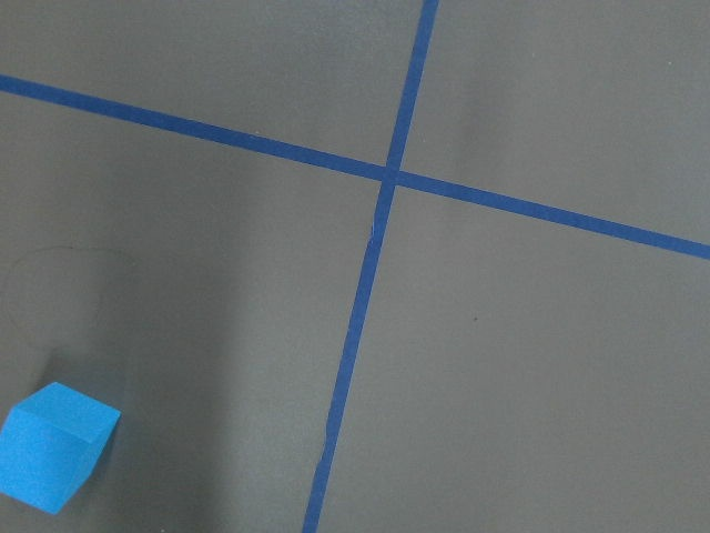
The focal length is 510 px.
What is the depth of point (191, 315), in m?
0.347
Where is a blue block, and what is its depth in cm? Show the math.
Position in the image: (52, 443)
Endpoints: (22, 500), (76, 391)
Span in pixels = √((76 - 22)² + (500 - 391)²) = 122 px
True span ≈ 7.1 cm
Depth = focal length × true span / span in pixels = 510 × 7.1 / 122 = 29.7 cm
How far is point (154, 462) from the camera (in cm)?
35.1
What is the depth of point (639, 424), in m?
0.387
